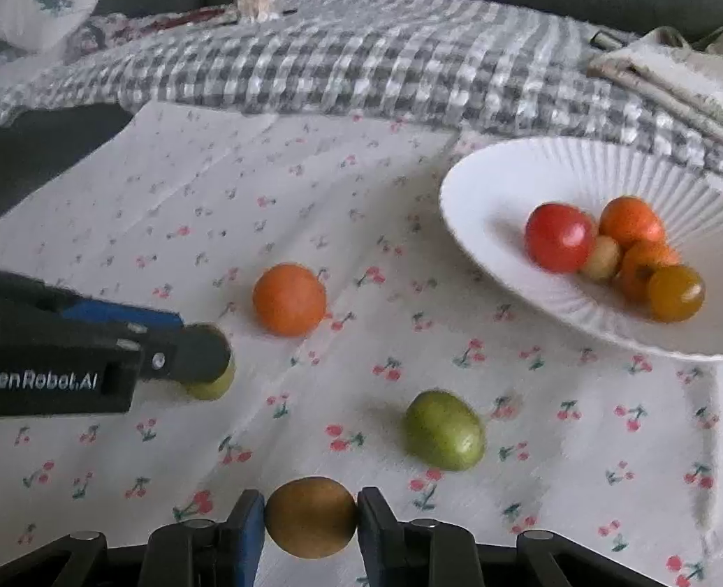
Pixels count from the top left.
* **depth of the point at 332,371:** 245 mm.
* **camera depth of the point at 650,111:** 399 mm.
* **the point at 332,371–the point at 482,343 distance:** 76 mm.
